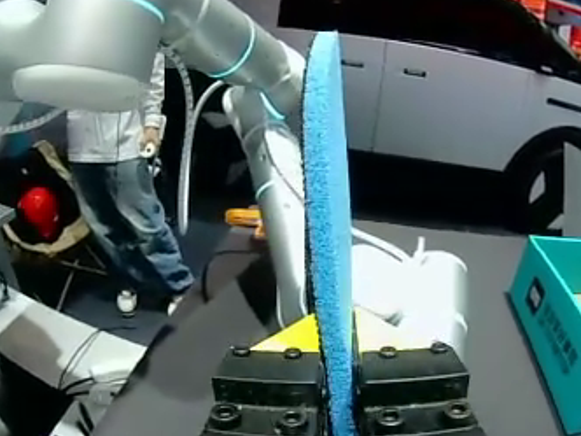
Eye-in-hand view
Looking at this photo, is the point at (137, 384) farther from the camera than the point at (459, 62)?
=> No.
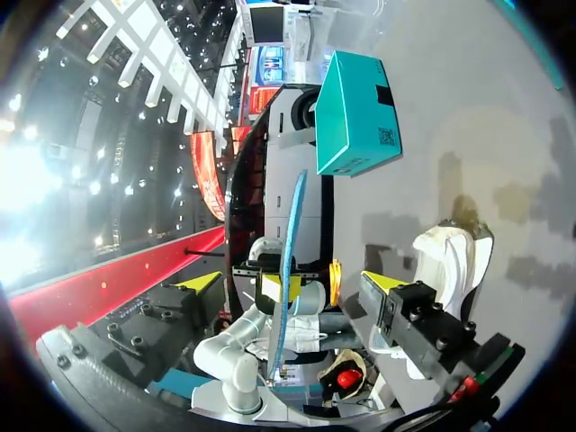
Looking at this photo, is the point at (389, 234) farther from the camera than the point at (222, 153)?
=> No.
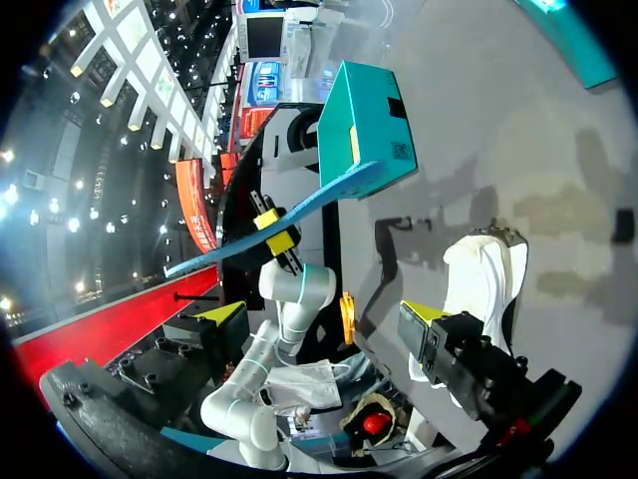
Looking at this photo, is the point at (445, 288) farther from the camera than the point at (156, 302)?
=> No.
